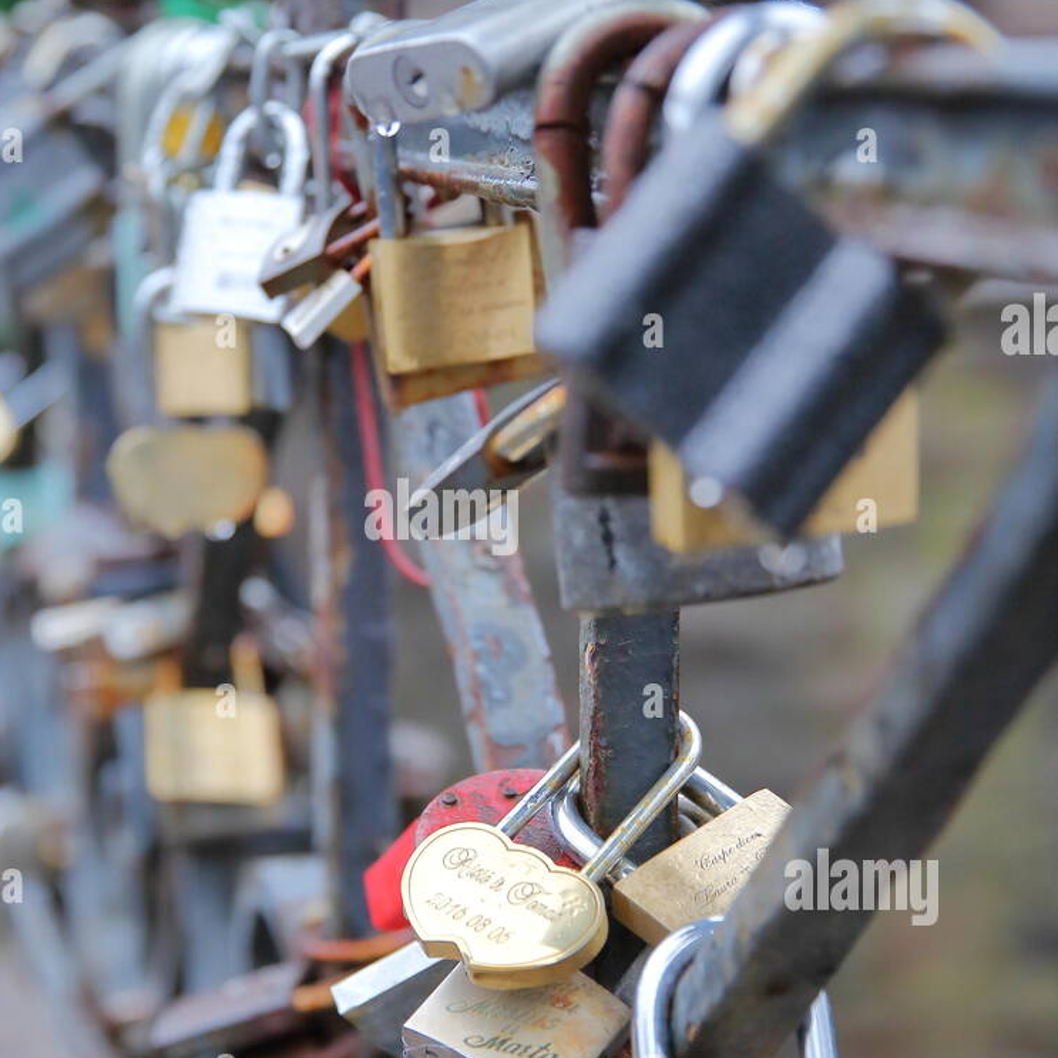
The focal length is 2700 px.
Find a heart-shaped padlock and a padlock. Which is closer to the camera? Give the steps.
Heart-shaped padlock: at (521, 884), depth ~ 53.9 cm
Padlock: at (590, 440), depth ~ 45.3 cm
Compare the depths: 45.3 < 53.9
Closer to the camera: padlock
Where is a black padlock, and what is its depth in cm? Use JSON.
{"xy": [752, 301], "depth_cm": 41.5}
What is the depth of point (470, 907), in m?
0.536
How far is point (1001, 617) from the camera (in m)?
0.423
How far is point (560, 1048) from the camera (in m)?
0.530
